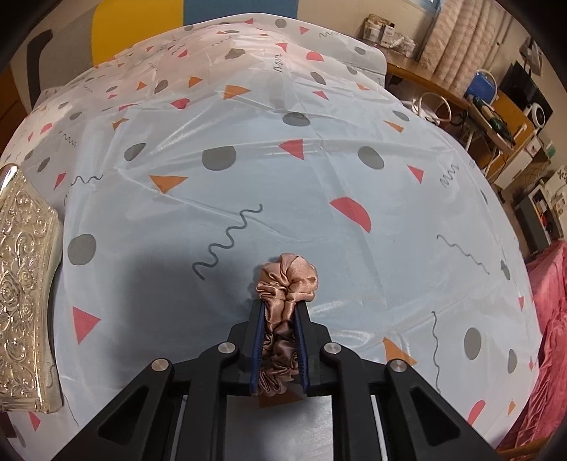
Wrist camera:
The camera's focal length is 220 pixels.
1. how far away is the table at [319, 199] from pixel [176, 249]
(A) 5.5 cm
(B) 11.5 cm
(B) 11.5 cm
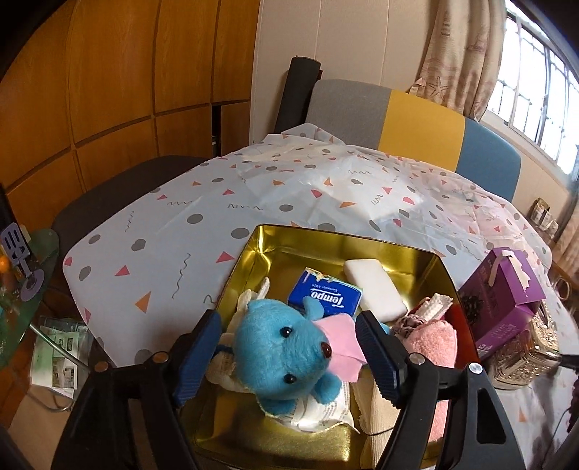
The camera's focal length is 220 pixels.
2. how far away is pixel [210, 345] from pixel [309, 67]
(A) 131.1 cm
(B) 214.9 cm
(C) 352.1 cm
(A) 131.1 cm
